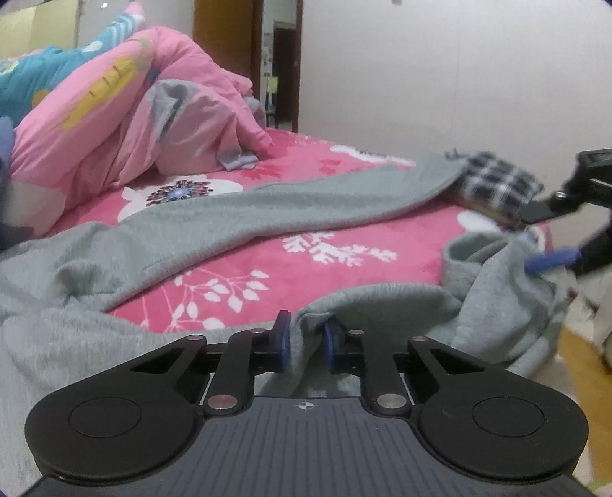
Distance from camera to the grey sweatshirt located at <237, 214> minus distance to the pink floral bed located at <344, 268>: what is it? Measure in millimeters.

93

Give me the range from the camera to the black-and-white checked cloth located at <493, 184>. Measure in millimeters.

447

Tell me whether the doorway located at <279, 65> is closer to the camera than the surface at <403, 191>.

No.

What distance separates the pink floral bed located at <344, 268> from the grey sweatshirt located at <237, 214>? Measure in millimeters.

181

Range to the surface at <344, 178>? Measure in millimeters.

557

